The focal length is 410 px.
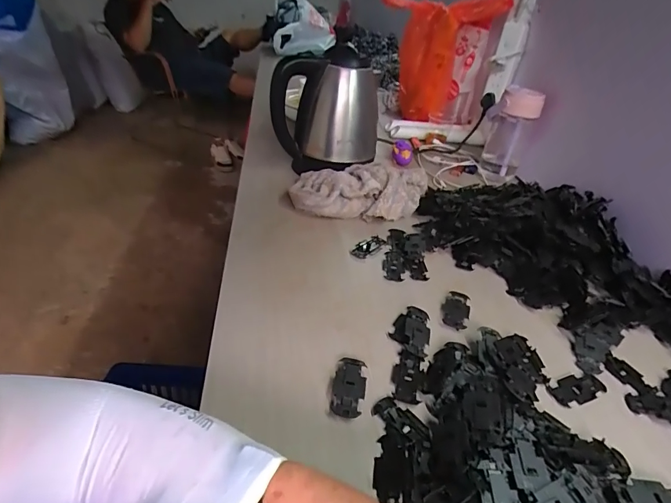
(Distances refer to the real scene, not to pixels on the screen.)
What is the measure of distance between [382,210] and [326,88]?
0.245 metres

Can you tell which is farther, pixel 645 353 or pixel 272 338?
pixel 645 353

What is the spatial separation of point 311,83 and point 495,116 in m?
0.388

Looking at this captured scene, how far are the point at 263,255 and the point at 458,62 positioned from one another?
2.943 ft

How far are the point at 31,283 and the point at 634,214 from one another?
5.957 feet

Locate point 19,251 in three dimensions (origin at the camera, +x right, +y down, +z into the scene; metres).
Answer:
(-1.158, -0.001, 1.493)

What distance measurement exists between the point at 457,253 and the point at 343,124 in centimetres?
33.8

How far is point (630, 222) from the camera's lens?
0.955 metres

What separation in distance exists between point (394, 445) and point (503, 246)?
0.366m

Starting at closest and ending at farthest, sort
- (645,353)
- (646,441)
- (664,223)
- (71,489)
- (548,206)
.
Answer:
(71,489) < (646,441) < (645,353) < (548,206) < (664,223)

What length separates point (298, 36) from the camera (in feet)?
6.227

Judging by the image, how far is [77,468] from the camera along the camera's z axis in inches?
9.62

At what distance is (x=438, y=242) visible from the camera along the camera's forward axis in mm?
620

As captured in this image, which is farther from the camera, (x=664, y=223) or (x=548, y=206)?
(x=664, y=223)

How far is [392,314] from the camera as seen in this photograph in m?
0.473

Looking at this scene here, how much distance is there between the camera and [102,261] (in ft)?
4.873

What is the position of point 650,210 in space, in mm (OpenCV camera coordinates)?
(723, -94, 935)

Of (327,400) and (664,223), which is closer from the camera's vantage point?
(327,400)

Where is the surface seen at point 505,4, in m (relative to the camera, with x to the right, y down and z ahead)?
(0.396, -0.575, 0.948)

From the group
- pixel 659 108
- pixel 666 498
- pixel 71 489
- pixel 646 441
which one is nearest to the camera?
pixel 71 489

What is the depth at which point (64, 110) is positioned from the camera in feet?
6.630

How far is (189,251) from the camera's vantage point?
1696 millimetres

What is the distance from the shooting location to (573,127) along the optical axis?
2.766ft
